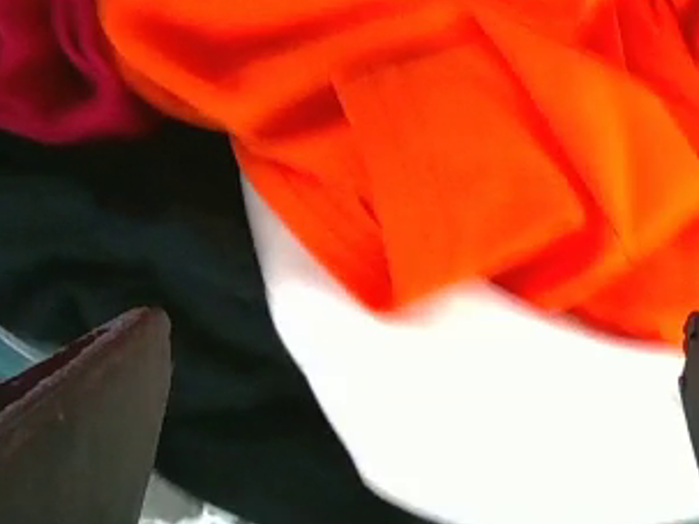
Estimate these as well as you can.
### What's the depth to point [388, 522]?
The camera is 26.0 centimetres from point [388, 522].

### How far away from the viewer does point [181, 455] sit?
Maybe 26.1 centimetres.

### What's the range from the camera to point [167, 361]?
The camera is 15.6 centimetres from point [167, 361].

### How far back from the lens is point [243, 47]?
It's roughly 19.8 centimetres from the lens.

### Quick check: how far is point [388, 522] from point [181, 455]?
I get 6.2 centimetres.

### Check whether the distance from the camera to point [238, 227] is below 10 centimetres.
no

